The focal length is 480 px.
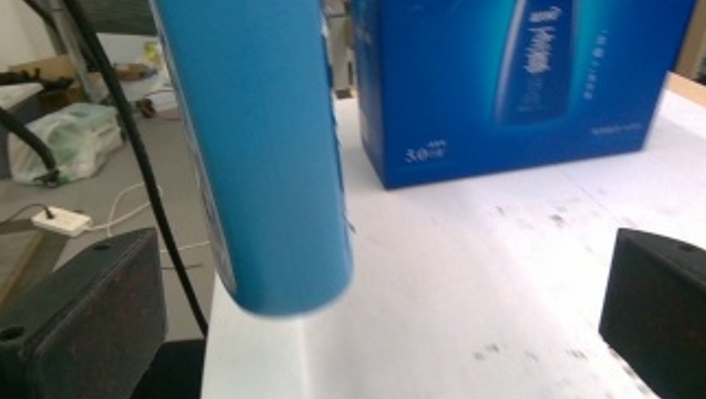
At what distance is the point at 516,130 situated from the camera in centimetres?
40.8

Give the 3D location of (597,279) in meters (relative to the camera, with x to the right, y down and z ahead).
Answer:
(0.157, 0.052, 0.309)

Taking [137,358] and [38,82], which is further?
[38,82]

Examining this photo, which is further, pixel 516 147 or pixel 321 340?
pixel 516 147

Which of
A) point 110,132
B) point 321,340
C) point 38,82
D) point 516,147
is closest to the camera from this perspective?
point 321,340

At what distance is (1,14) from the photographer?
2890 millimetres

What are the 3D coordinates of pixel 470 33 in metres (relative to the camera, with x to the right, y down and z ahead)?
(0.086, -0.121, 0.357)

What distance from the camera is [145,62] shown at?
285.5 cm

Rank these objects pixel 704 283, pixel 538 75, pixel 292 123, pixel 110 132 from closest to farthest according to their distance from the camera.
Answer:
pixel 704 283, pixel 292 123, pixel 538 75, pixel 110 132

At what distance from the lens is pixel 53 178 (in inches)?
75.88

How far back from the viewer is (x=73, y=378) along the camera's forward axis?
59mm

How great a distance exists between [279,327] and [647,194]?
30.9cm

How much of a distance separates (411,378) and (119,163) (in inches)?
84.49

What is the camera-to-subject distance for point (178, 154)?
210.4 centimetres

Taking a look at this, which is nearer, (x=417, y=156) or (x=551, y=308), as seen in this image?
(x=551, y=308)

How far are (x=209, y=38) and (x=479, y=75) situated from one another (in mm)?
313

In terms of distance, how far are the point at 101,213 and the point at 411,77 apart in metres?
1.67

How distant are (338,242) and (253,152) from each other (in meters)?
0.04

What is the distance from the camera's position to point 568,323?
0.28 metres

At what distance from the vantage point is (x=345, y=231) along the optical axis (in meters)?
0.13

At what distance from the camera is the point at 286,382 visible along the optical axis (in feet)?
0.84

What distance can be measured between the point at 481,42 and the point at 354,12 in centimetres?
11.1

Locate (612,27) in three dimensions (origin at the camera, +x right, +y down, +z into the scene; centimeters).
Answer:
(19.8, -13.1, 37.3)
